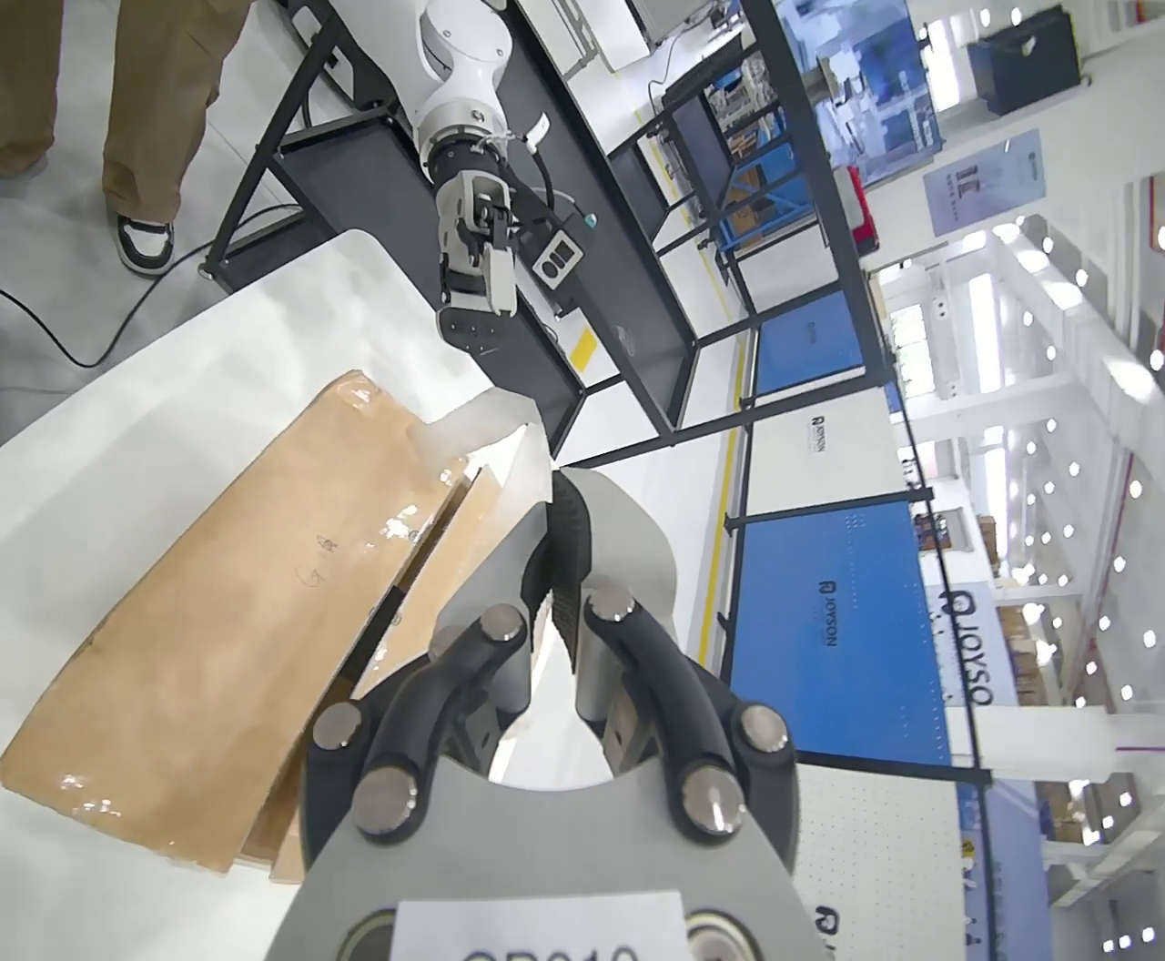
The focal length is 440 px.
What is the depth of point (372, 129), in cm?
80.0
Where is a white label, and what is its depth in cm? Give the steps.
Location: (604, 925)
Edge pixels: (395, 926), (684, 926)
Size in the image = 684 - 395 = 289 px
True size ≈ 3.4 cm
Distance from the camera = focal length * true size / size in the image = 440 * 3.4 / 289 = 5.2 cm
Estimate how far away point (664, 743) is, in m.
0.07
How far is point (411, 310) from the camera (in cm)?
59.6
